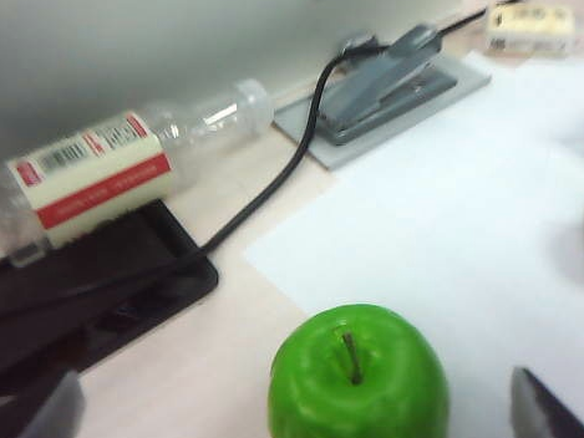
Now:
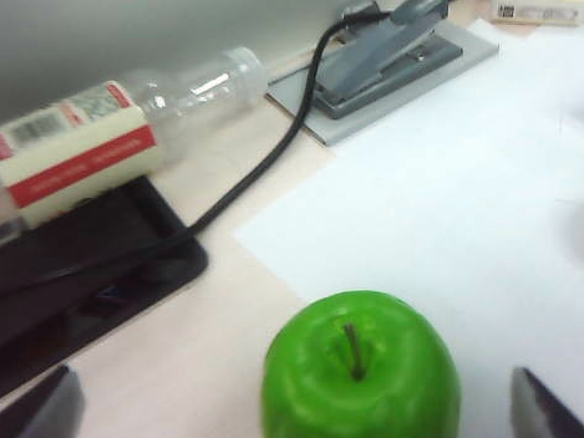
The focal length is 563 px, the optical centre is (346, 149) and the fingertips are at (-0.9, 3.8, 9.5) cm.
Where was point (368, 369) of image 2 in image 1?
[365, 373]
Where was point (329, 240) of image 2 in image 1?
[331, 259]
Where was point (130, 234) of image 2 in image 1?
[146, 253]
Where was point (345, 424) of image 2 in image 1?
[345, 423]
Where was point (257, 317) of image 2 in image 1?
[265, 329]
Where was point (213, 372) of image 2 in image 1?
[224, 380]
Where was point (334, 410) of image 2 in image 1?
[334, 409]
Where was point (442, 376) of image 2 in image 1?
[432, 380]
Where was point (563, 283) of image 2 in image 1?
[549, 298]
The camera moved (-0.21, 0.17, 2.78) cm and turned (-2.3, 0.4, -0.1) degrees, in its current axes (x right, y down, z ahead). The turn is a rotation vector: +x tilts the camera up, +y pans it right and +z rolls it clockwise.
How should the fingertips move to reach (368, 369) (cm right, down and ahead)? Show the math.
In image 1: (365, 373)
Lens distortion: small
Without the rotation = (365, 373) rotated by (2.3, -0.4, 0.1) degrees = (360, 347)
Parallax in y = 347 - 369 = -22 px
Pixels from centre = 347 - 149 = 198 px
Depth = (focal length × move down - pixels from centre × move ahead) / parallax = (563 × 0.17 - 198 × 2.78) / (-22) = (95.71 - 550.44) / (-22) = -454.73 / (-22) = 20.7 cm
Right of the camera = (x - centre x) × depth / focal length = (368 - 346) × 20.7 / 563 = 0.8 cm
Down from the camera = (y - centre y) × depth / focal length = (369 - 149) × 20.7 / 563 = 8.1 cm
Offset = (right, down, depth) - fingertips = (0.8, 8.1, 20.7) - (-0.9, 3.8, 9.5) = (1.7, 4.3, 11.2) cm
Between the fingers? no
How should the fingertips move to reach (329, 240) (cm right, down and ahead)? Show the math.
In image 1: (331, 259)
Lens distortion: small
Without the rotation = (331, 259) rotated by (2.3, -0.4, 0.1) degrees = (327, 236)
Parallax in y = 236 - 240 = -4 px, too small to triangulate
Depth ≈ 33.8 cm
Right of the camera = (x - centre x) × depth / focal length = (329 - 346) × 33.8 / 563 = -1.0 cm
Down from the camera = (y - centre y) × depth / focal length = (240 - 149) × 33.8 / 563 = 5.5 cm
Offset = (right, down, depth) - fingertips = (-1.0, 5.5, 33.8) - (-0.9, 3.8, 9.5) = (-0.1, 1.7, 24.3) cm
Between the fingers? no
